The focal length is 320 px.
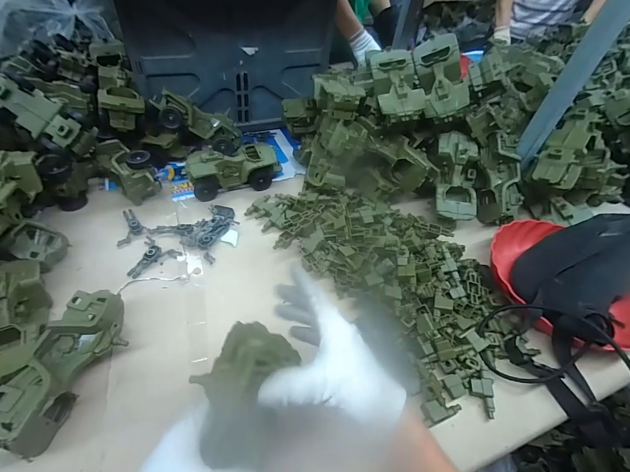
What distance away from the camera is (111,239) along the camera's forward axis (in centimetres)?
52.2

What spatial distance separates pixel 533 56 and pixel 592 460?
98.5 cm

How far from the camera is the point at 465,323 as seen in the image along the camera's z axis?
0.493 m

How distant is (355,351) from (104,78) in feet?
2.255

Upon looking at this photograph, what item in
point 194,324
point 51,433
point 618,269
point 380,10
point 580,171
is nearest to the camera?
point 51,433

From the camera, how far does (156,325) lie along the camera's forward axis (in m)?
0.446

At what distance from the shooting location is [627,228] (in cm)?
51.7

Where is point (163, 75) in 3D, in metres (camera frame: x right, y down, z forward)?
(-0.302, -0.318, 0.615)

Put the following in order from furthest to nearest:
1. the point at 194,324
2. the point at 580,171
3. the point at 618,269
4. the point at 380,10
the point at 380,10 → the point at 580,171 → the point at 618,269 → the point at 194,324

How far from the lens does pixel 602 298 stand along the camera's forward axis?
0.465 metres

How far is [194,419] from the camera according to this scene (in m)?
0.282

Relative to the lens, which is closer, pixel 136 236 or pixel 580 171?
pixel 136 236

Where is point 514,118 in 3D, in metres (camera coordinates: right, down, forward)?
(0.389, -0.230, 0.645)

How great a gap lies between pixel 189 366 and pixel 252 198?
1.118ft

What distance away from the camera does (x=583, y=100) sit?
0.663 metres

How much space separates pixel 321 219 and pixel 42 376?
44.1 cm

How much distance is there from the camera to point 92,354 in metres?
0.371

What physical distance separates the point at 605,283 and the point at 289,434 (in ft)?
1.595

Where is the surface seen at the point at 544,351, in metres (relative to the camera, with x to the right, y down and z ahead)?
(0.342, 0.173, 0.498)

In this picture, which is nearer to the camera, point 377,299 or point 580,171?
point 377,299

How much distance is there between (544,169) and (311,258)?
1.533 feet

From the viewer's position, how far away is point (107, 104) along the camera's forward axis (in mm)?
553

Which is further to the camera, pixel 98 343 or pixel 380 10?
pixel 380 10
